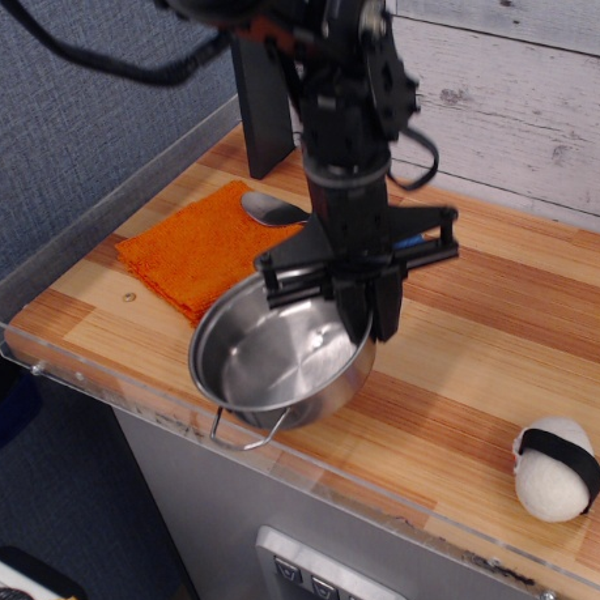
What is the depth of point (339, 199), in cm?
35.6
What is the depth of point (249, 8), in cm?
23.1
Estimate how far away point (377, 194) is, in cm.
36.1
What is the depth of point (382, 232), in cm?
37.7
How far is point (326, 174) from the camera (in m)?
0.347
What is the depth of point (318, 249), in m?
0.381
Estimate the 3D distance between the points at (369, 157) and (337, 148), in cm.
1.4
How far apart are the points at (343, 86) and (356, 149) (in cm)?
2.6
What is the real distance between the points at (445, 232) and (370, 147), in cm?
7.5
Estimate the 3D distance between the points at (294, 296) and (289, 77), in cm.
11.0
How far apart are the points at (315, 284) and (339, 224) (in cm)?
4.1
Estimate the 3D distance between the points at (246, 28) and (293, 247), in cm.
12.7
